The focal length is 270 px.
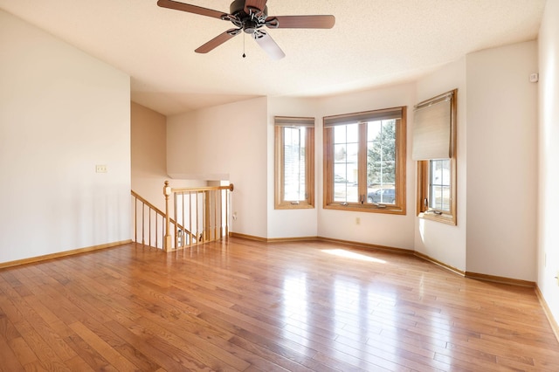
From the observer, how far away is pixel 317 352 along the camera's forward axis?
1.78m

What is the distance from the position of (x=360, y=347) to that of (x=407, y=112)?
3.40 meters

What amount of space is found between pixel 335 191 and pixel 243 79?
238 cm

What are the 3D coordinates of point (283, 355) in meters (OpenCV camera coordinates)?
(0.02, 1.08, 1.75)

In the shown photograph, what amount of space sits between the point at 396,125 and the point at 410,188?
38.1 inches

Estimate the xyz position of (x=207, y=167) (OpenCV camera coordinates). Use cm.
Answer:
(-153, -40, 583)

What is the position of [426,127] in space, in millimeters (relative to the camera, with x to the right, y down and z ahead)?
(1935, -763, 3613)

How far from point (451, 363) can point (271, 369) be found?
1095 millimetres

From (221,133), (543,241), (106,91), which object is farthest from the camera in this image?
(221,133)

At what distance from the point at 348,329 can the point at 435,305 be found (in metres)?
0.98

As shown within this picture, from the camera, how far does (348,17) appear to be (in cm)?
260

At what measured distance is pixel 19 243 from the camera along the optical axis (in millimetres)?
3514

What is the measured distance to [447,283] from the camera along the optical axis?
299cm

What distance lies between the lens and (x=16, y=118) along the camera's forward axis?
136 inches

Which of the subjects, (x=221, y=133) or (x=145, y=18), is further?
(x=221, y=133)

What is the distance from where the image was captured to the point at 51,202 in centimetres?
377

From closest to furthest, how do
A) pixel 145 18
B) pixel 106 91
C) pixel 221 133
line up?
pixel 145 18 → pixel 106 91 → pixel 221 133

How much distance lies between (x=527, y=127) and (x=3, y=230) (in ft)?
19.9

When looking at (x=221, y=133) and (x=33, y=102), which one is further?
(x=221, y=133)

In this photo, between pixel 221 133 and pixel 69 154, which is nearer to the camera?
pixel 69 154

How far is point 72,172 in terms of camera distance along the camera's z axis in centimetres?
399

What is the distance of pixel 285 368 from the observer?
162 centimetres

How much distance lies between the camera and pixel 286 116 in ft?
15.8
